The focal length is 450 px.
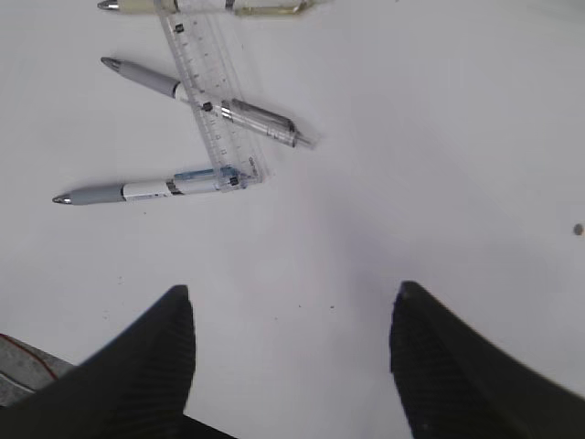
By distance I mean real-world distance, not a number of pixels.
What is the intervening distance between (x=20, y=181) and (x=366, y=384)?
0.938 feet

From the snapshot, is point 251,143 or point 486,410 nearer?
point 486,410

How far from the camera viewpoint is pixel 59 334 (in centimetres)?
34.5

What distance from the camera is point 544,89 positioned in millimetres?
264

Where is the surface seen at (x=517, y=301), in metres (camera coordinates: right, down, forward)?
(0.141, 0.063, 0.286)

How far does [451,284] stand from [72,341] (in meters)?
0.280

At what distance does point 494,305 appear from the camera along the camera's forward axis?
0.288 metres

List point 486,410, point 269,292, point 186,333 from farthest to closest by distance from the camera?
point 269,292, point 186,333, point 486,410

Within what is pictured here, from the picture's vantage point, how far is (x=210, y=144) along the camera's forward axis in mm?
295

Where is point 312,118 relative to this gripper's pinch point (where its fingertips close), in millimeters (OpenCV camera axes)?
(13, -79, 166)

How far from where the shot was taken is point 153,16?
0.293 m

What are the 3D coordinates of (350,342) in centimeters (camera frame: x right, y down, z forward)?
(3.8, 9.6, 30.9)

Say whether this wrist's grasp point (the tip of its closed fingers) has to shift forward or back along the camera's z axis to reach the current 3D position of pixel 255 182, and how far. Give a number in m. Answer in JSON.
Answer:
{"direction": "forward", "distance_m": 0.179}

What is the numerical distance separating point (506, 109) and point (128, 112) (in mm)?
242

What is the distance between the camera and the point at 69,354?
0.347m

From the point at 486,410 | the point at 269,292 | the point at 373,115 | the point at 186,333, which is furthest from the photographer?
the point at 269,292

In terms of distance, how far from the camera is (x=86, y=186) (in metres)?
0.319

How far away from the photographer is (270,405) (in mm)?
327

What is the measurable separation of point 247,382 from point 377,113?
0.210m

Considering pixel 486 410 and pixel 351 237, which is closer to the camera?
pixel 486 410

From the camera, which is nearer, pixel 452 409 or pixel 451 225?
pixel 452 409

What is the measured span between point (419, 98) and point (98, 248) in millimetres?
244

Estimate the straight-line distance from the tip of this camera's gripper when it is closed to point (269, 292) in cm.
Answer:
19.5

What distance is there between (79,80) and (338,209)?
0.196 metres

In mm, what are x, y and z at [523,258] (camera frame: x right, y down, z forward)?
(142, 35, 281)

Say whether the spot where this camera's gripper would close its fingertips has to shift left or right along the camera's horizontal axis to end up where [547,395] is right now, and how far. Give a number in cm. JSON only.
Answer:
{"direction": "right", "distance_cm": 4.0}

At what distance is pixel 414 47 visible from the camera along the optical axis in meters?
0.272
